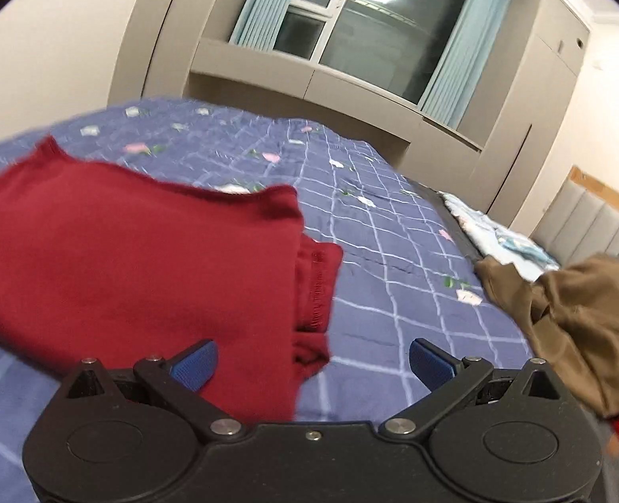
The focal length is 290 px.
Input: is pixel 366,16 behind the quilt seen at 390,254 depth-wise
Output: yes
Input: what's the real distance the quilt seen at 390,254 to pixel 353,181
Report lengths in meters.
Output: ~0.285m
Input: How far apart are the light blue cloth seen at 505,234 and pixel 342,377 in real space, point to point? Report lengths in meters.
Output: ~0.987m
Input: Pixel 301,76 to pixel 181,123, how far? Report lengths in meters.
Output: ~1.022m
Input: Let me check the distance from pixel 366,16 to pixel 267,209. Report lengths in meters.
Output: ~2.368m
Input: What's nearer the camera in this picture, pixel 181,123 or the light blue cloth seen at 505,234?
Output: pixel 181,123
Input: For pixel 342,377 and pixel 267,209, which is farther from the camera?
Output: pixel 267,209
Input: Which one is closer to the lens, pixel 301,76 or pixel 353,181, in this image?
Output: pixel 353,181
